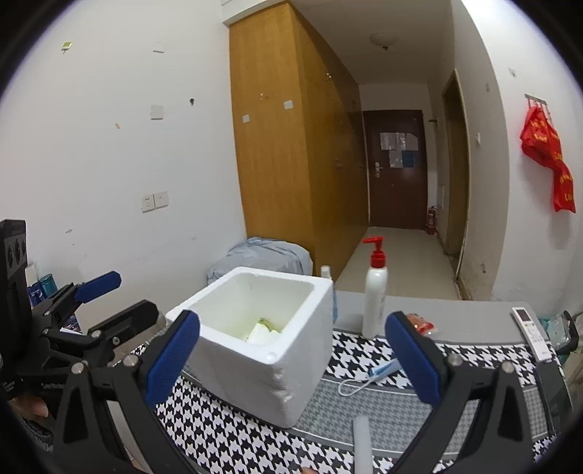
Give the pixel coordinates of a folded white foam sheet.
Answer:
[259, 334]

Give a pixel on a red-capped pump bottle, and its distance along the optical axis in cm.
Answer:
[375,299], 36.2 cm

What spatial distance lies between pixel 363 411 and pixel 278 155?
1.475m

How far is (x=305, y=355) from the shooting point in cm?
24.0

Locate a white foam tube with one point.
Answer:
(361,445)

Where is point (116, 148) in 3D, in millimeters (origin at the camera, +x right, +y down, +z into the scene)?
(-874, -499, 771)

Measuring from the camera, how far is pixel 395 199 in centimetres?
339.0

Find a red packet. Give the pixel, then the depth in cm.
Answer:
[421,323], 36.8 cm

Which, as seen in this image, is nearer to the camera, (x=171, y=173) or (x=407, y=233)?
(x=171, y=173)

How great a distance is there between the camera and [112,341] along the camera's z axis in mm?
87

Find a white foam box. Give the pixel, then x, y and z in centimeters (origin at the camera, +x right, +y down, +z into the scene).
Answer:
(255,368), at (-3.5, 11.5, 18.9)

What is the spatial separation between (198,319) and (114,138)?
120.1cm

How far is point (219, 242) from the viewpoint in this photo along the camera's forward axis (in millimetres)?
1523

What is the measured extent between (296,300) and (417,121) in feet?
12.395

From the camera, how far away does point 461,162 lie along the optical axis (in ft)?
6.062

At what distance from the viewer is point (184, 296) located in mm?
1271

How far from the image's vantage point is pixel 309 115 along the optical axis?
52.46 inches

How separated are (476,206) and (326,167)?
1285 millimetres

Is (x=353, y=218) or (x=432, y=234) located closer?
(x=353, y=218)

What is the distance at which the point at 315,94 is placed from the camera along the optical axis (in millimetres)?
1406

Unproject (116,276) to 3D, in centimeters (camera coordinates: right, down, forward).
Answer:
(-18.0, 2.9, 17.6)

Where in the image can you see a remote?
(532,332)
